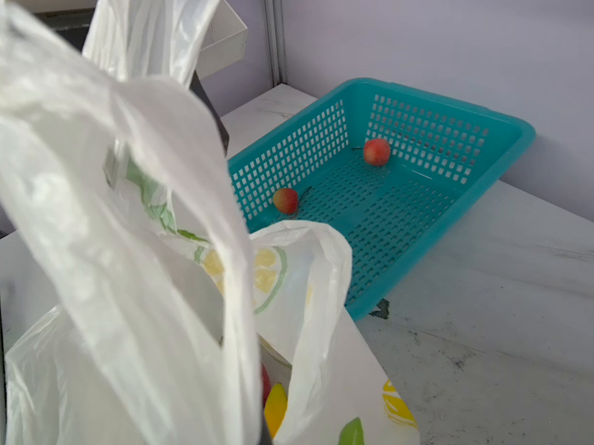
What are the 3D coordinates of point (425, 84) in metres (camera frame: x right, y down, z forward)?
(0.197, -0.209, 0.574)

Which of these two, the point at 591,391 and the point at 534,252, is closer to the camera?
the point at 591,391

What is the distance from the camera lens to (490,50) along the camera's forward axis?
486mm

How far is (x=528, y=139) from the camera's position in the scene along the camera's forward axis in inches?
16.74

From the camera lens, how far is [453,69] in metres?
0.531

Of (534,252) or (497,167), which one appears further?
(534,252)

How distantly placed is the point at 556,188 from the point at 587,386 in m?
0.252

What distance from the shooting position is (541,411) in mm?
347

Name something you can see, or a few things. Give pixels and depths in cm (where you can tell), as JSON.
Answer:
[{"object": "yellow banana", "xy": [274, 407]}, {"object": "teal basket", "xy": [426, 199], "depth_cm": 52.0}]

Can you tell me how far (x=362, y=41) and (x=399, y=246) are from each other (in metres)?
0.368

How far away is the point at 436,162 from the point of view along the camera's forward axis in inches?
20.83

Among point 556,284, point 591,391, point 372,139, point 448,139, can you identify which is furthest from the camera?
point 372,139

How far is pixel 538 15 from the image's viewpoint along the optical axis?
0.434m

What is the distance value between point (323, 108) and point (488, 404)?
39.8cm

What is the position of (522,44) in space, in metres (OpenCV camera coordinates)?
(0.266, -0.203, 0.459)

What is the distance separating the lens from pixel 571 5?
412 millimetres

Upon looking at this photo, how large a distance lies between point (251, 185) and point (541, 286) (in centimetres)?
35.8

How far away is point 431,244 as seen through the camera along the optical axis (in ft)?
1.118
